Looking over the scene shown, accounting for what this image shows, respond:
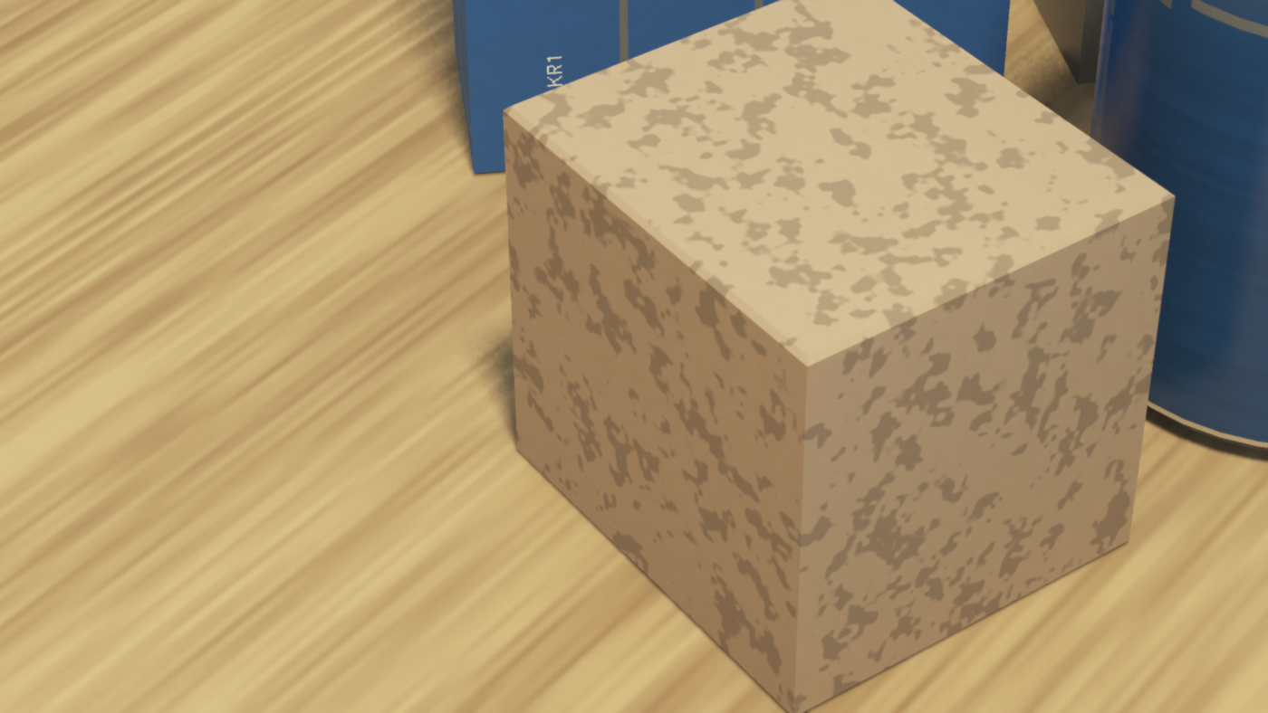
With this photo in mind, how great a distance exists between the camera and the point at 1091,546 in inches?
16.54

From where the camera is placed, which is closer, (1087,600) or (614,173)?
(614,173)

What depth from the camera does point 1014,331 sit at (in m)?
0.381

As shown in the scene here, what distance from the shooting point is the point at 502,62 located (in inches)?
19.04

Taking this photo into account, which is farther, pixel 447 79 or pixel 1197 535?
pixel 447 79

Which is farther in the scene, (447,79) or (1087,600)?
(447,79)

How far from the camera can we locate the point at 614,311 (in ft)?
1.305

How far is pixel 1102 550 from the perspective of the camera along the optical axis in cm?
42.2

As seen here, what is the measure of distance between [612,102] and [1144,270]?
2.95 inches

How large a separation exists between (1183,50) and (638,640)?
0.111 metres

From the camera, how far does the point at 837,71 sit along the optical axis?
409mm

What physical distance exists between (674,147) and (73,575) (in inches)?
4.23

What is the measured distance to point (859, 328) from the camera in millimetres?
364

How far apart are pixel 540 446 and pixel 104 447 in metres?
0.066

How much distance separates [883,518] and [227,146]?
0.546 feet

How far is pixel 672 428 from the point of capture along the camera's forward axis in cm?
39.6

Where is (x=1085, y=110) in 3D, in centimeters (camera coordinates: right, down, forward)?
(7.8, -4.2, 51.1)

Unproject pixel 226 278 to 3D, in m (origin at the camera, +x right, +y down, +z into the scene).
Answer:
(-0.065, -0.013, 0.476)

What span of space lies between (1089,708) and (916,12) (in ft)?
0.450

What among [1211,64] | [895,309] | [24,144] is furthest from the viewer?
[24,144]

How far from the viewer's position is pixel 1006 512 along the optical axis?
15.85 inches

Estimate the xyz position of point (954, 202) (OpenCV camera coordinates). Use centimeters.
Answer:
(4.2, -2.0, 38.5)

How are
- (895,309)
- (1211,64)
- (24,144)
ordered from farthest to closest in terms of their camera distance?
(24,144) > (1211,64) > (895,309)
